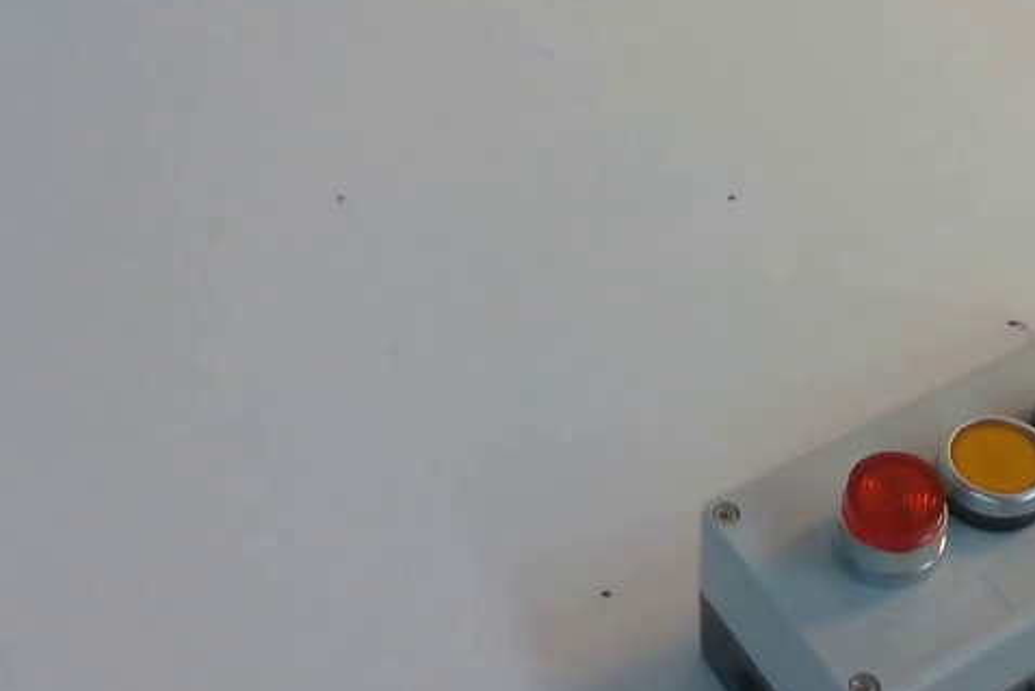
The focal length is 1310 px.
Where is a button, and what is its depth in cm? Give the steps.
Position in the image: (999, 464)
Edge pixels: (997, 416), (997, 529)
Apparent size = 529 - 416 = 113 px
True size ≈ 3.0 cm
Depth = focal length × true size / apparent size = 1310 × 3.0 / 113 = 34.8 cm
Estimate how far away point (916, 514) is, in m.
0.309
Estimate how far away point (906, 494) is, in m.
0.312
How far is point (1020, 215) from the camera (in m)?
0.511
